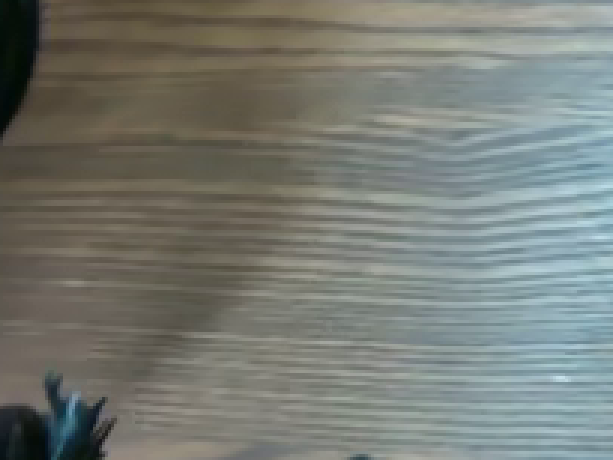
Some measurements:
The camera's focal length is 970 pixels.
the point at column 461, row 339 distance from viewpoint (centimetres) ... 27.7
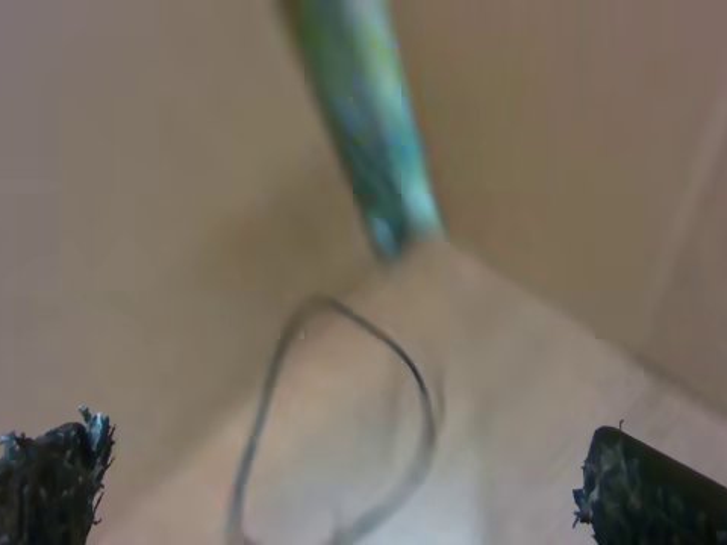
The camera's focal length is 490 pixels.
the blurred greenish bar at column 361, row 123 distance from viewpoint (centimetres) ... 39.9
